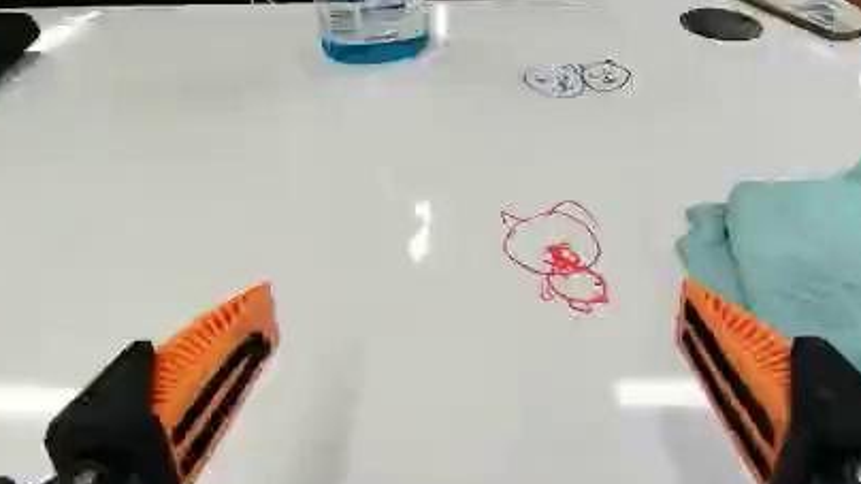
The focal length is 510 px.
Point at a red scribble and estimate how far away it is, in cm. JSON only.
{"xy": [561, 254], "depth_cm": 31.7}
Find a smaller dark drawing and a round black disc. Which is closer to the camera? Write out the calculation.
Smaller dark drawing: pixel (578, 82), depth ~ 48.6 cm
Round black disc: pixel (721, 26), depth ~ 58.1 cm
Comparison: 48.6 < 58.1
Closer: smaller dark drawing
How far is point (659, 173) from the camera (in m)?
0.380
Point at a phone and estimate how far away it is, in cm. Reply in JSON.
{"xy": [804, 5], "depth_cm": 60.4}
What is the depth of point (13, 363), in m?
0.248
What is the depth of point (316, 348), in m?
0.263
